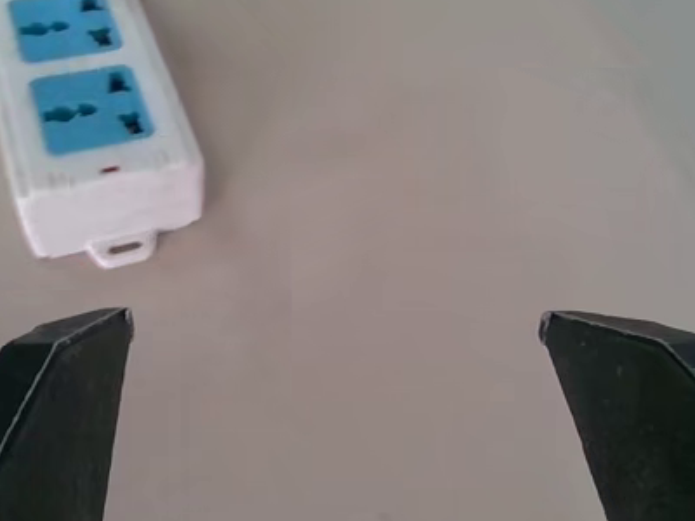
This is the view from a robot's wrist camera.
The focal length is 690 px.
How far apart, point to point, are the spot at x=181, y=266 and the strip located at x=75, y=91?
(A) 6.8 cm
(B) 1.7 cm
(C) 3.4 cm
(D) 0.9 cm
(A) 6.8 cm
the spot at x=2, y=438 further from lens than the strip located at x=75, y=91
(A) Yes
(B) No
(B) No
Is the separation between the spot at x=181, y=266 and the camera under 56 cm?
(A) No
(B) Yes
(B) Yes
Which has the lower depth value, the spot at x=280, y=223 or the spot at x=77, y=75?
(A) the spot at x=280, y=223
(B) the spot at x=77, y=75
(B) the spot at x=77, y=75
